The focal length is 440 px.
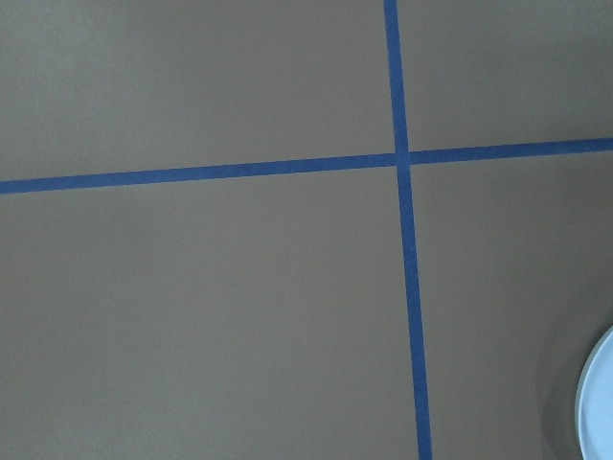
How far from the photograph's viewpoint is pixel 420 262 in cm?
33.5

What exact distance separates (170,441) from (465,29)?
38.7 cm

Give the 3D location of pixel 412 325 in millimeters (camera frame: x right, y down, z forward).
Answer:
(79, 70, 334)

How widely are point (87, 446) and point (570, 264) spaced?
391mm

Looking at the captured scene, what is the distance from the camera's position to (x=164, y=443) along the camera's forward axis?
338mm

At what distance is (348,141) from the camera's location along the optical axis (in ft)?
1.117

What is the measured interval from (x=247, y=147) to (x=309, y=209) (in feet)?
0.224

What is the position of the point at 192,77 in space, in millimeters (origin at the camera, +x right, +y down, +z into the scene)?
(-88, -121, 346)

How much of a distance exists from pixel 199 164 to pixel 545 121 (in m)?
0.265

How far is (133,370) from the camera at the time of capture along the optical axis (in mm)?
341

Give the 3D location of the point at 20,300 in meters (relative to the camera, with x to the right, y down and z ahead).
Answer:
(-0.223, 0.054, 0.346)

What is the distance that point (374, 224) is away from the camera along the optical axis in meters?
0.337

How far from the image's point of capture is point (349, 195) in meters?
0.339

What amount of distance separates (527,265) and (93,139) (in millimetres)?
346

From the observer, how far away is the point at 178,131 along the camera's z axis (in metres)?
0.346

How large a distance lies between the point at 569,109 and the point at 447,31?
0.359 feet

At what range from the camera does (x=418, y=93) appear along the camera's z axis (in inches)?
13.37

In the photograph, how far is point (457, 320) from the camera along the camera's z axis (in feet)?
1.091
